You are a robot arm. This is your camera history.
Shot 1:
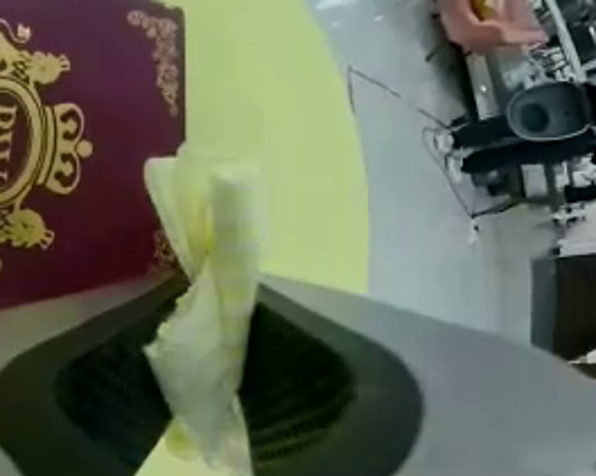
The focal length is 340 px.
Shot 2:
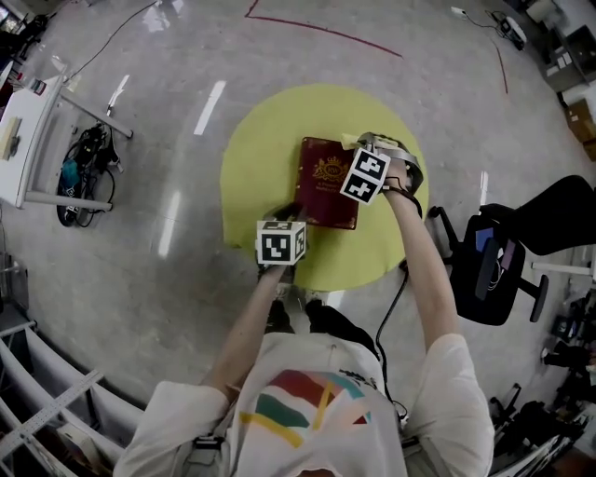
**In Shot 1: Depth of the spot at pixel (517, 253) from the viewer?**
It's about 320 centimetres away.

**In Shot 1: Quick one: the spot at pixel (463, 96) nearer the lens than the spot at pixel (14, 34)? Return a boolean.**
False

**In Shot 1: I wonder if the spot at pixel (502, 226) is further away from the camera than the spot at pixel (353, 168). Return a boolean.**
True

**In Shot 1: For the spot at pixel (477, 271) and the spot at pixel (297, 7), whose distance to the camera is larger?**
The more distant is the spot at pixel (477, 271).

